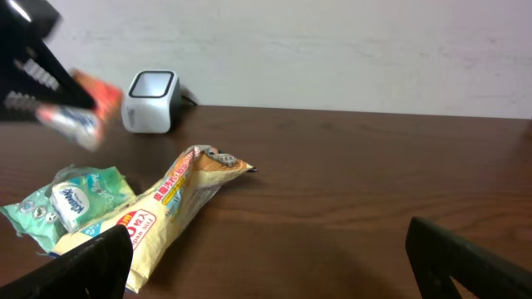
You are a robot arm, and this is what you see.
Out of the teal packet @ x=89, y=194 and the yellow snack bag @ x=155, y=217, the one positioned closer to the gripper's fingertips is the yellow snack bag.
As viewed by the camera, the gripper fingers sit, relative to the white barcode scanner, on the right.
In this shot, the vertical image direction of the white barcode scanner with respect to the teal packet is up.
